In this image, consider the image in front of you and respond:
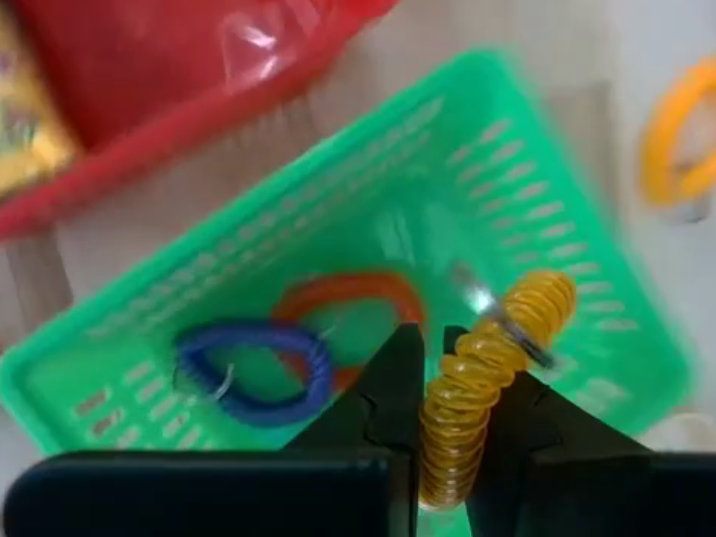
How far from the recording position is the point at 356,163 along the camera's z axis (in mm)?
140

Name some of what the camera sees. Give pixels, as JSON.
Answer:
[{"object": "blue coil ring", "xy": [256, 370]}, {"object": "yellow coil ring", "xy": [491, 367]}]

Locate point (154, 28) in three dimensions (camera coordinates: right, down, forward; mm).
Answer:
(-71, -84, 175)

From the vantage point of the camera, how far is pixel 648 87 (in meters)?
0.187

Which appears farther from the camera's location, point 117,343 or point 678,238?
point 678,238

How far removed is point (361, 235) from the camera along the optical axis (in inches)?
7.08

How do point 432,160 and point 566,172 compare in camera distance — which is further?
point 432,160

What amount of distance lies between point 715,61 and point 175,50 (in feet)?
0.677

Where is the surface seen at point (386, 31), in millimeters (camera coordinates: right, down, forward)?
(11, -88, 181)

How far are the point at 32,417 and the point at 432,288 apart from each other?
12.6cm

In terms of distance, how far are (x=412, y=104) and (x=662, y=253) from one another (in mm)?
130

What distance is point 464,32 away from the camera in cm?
18.3

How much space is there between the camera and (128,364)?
0.525 feet

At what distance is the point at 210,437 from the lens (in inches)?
6.88

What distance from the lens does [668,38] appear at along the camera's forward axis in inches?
7.36

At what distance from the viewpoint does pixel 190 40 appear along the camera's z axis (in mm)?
175

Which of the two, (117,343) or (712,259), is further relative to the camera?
(712,259)
